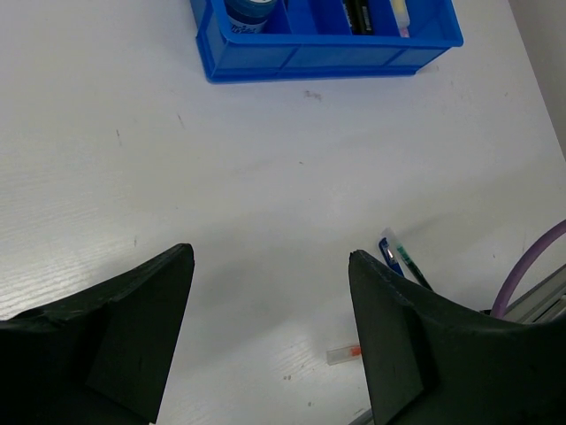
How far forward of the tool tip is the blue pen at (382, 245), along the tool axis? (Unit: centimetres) 17.5 centimetres.
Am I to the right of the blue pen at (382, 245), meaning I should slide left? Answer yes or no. No.
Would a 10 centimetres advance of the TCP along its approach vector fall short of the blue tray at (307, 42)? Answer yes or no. Yes.
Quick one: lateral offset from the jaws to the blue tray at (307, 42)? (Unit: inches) Right: 1.1 inches.
